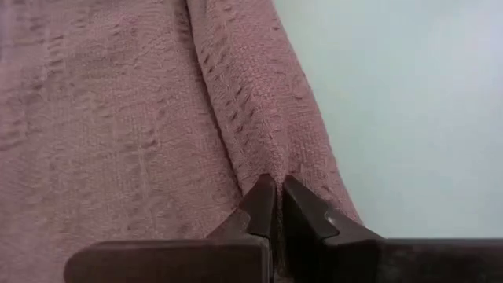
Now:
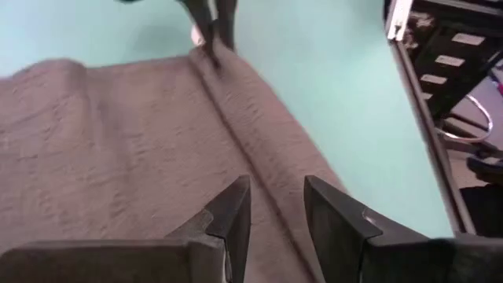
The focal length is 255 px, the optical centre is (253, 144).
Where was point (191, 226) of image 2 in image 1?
on the gripper
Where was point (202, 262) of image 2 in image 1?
on the gripper
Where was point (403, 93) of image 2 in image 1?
out of view
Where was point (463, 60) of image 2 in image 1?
out of view
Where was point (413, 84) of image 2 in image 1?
out of view
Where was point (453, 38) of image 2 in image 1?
out of view
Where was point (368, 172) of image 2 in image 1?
[462, 134]
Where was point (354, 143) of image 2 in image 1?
[453, 88]
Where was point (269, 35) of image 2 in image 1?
out of view
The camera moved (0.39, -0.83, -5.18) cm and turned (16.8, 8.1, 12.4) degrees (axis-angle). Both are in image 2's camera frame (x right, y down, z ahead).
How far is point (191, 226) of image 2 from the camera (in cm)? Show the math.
Match in image 1: it moves with the camera, so can't triangulate
Depth by eye ≈ 6.4 cm
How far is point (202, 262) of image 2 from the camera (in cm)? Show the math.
Match in image 1: it moves with the camera, so can't triangulate
Depth by eye ≈ 4.2 cm
